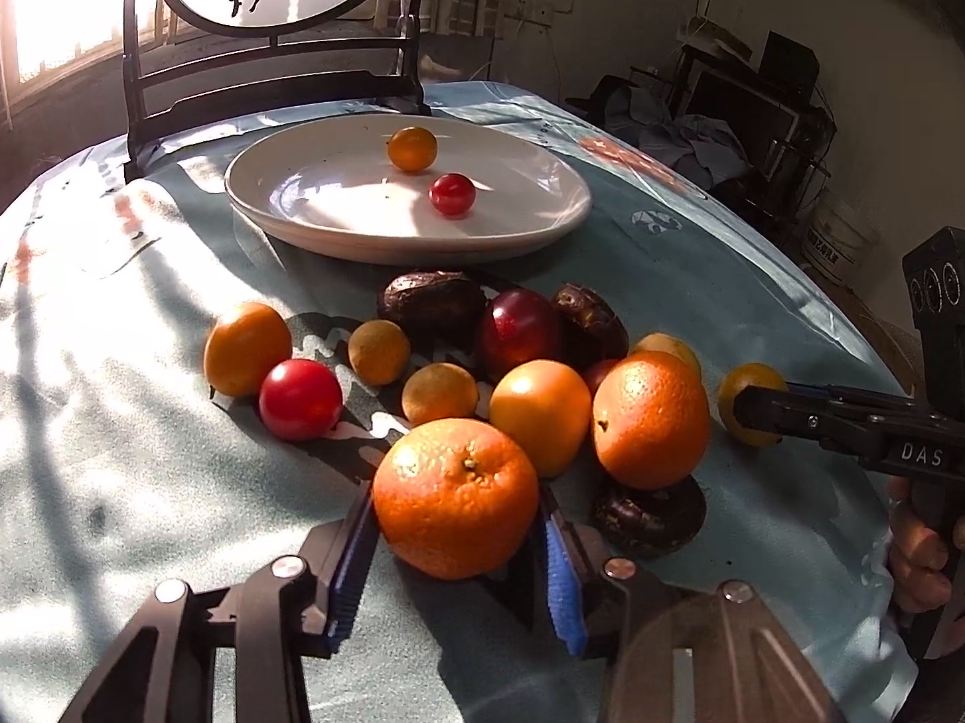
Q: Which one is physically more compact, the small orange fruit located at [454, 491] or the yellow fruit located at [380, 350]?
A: yellow fruit
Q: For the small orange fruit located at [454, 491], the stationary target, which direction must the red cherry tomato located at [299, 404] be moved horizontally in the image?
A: right
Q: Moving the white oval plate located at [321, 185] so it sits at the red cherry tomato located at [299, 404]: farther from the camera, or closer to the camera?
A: closer
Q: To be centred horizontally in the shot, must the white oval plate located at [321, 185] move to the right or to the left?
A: right
